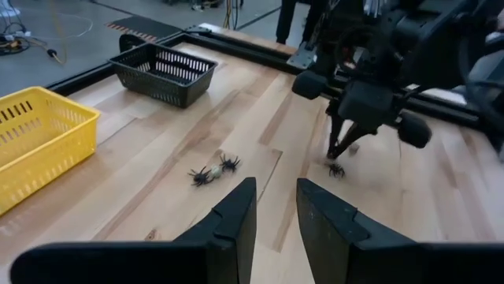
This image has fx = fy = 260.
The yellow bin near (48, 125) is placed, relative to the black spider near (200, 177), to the left in this shot.
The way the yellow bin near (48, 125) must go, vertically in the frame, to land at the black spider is down.
